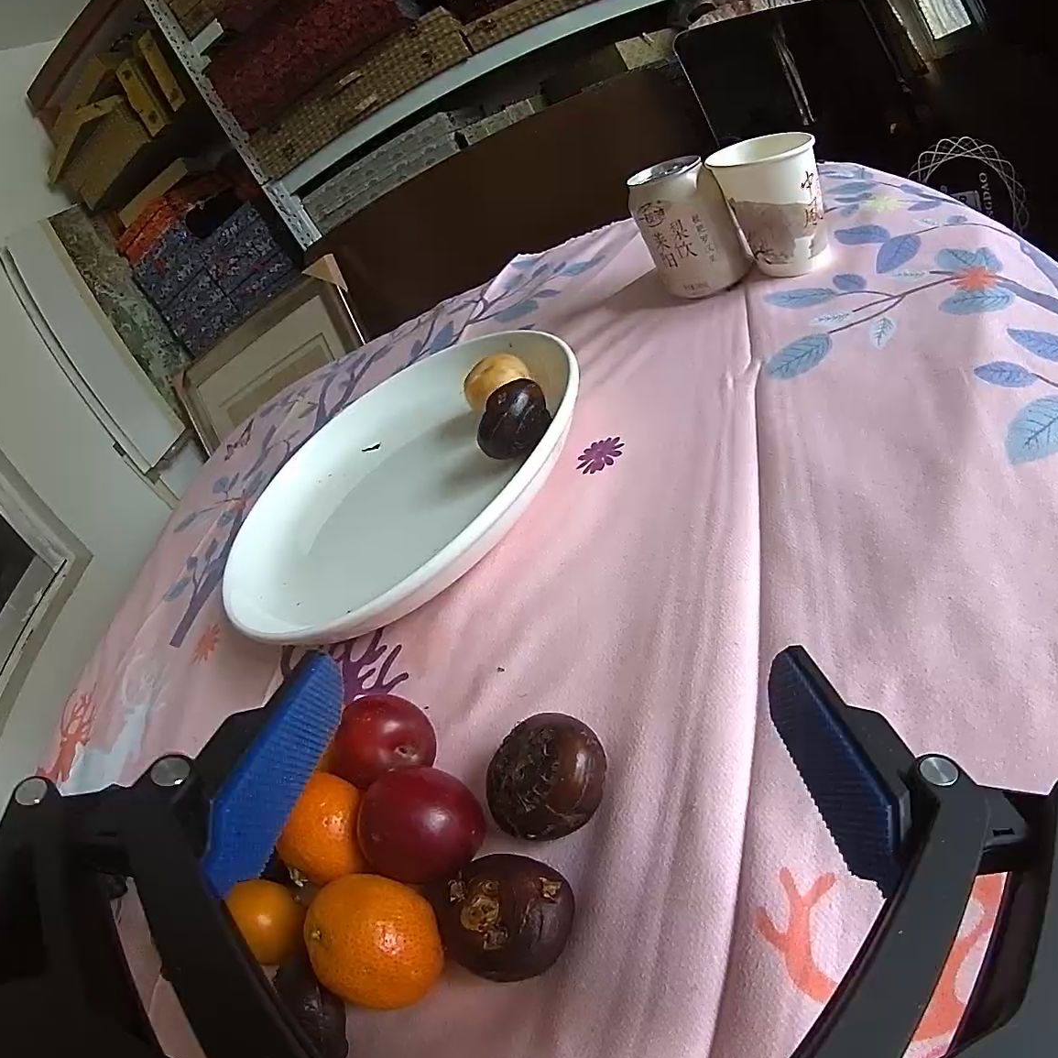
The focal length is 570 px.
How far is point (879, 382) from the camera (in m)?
0.216
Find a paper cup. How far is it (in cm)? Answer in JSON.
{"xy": [770, 174], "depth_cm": 27.1}
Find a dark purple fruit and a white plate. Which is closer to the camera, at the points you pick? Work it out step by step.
Dark purple fruit: pixel (516, 418), depth: about 27.1 cm
White plate: pixel (388, 505), depth: about 34.1 cm
Comparison: 27.1 < 34.1
Closer to the camera: dark purple fruit
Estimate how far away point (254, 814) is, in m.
0.069
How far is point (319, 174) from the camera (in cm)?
104.3
